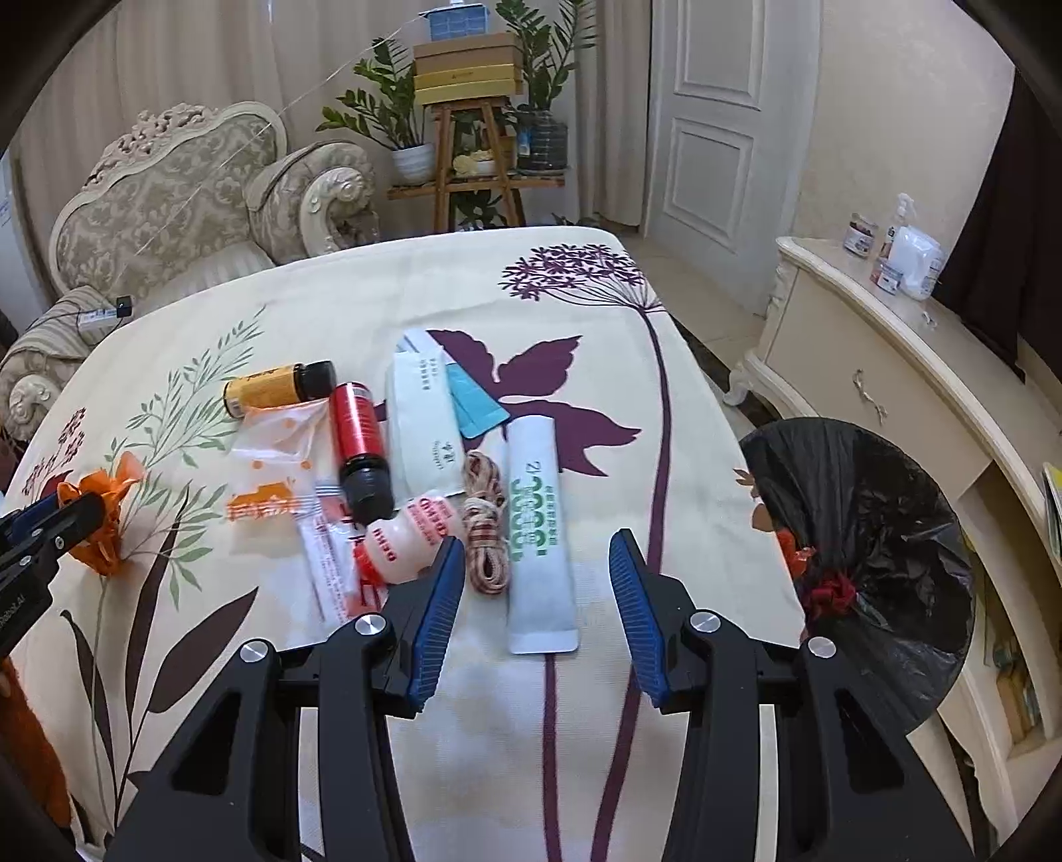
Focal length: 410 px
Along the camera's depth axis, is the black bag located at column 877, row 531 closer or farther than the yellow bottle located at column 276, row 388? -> farther
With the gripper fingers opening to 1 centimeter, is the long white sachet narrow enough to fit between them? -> no
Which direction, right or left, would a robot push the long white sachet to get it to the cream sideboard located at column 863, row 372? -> right
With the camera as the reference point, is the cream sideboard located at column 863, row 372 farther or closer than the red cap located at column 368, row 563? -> farther
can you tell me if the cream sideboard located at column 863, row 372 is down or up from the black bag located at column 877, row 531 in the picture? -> up
